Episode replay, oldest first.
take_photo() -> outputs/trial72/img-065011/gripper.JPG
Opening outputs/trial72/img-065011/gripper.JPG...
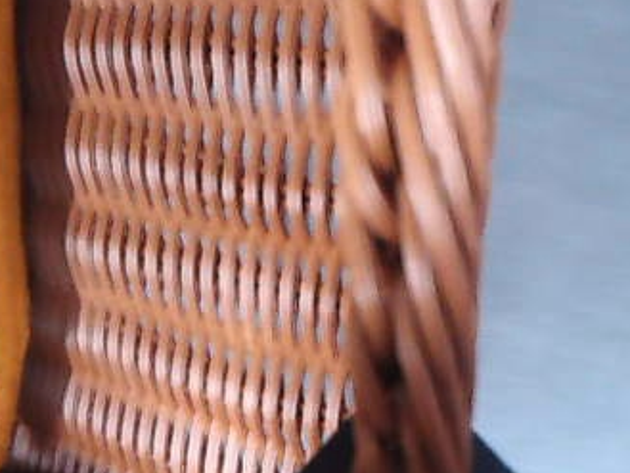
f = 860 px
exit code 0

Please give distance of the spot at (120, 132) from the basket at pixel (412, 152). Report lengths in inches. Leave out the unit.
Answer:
4.4
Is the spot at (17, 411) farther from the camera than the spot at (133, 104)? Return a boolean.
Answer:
True
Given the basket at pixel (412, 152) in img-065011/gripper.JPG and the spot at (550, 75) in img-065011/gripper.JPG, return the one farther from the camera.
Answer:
spot at (550, 75) in img-065011/gripper.JPG
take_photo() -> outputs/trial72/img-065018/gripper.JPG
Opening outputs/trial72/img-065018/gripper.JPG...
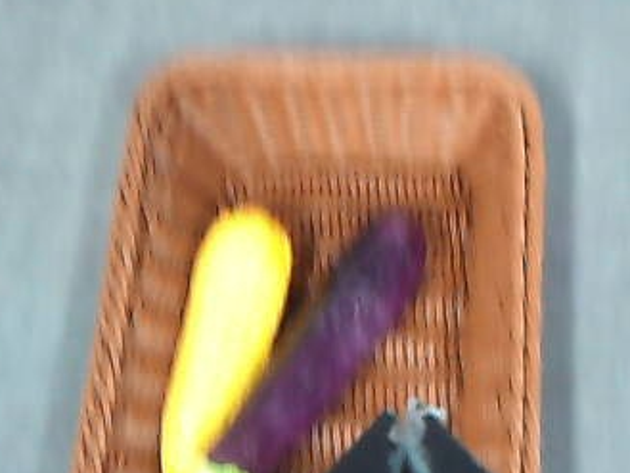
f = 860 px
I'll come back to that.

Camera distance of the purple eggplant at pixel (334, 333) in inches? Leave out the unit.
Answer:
15.0
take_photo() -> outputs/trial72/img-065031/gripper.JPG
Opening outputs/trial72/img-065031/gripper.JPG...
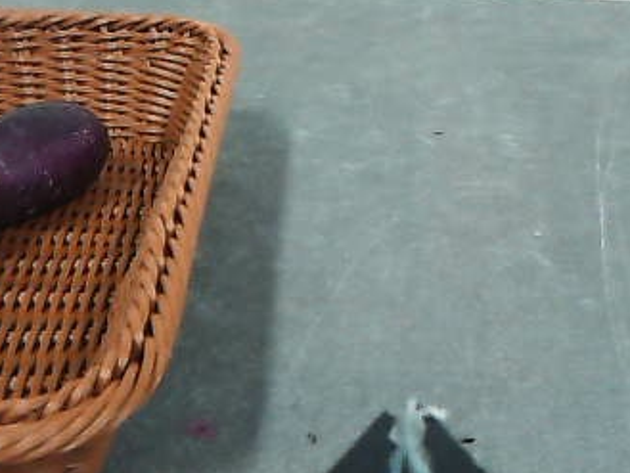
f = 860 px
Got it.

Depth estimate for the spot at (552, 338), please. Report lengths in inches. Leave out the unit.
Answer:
13.3
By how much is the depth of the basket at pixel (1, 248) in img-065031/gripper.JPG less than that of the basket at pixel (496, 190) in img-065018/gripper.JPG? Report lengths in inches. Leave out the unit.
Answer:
2.2
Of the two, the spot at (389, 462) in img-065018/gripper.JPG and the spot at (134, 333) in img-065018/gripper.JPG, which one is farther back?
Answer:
spot at (134, 333) in img-065018/gripper.JPG
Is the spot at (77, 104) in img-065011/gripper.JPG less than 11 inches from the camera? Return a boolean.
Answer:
True
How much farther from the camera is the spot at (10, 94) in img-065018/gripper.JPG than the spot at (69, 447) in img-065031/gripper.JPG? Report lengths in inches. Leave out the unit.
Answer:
11.7
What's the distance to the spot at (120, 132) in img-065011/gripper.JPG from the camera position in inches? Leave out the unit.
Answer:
7.4
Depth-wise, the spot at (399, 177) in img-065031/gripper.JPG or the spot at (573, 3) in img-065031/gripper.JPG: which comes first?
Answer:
spot at (399, 177) in img-065031/gripper.JPG
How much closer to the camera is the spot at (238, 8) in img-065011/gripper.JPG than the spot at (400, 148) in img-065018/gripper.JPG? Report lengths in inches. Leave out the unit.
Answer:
10.9
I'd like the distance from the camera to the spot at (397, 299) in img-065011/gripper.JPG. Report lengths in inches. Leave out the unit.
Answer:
3.7
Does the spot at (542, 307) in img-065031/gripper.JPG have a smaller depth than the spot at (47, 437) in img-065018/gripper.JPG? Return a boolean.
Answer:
True
